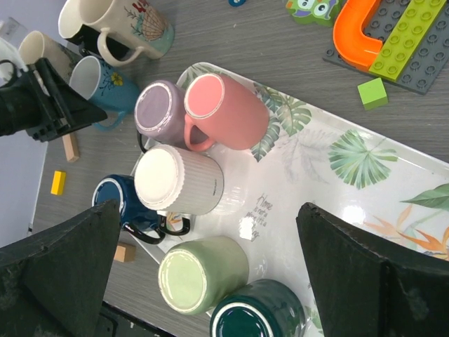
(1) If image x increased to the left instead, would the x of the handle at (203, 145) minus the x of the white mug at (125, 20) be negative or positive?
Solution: negative
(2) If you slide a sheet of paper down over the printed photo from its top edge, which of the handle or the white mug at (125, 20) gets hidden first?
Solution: the white mug
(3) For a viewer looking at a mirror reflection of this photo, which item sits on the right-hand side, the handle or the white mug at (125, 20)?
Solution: the white mug
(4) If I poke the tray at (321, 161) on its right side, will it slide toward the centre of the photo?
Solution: yes
